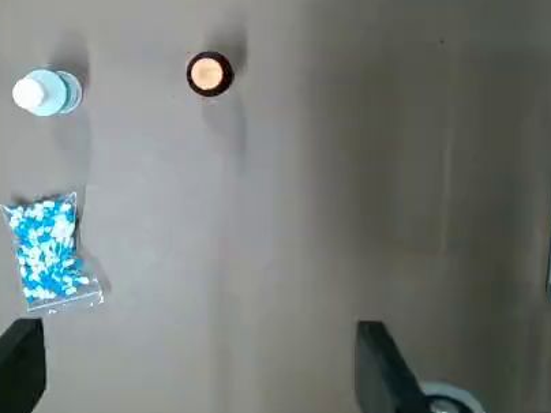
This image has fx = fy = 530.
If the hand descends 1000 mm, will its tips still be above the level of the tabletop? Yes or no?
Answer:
no
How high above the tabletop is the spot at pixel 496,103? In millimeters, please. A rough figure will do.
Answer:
0
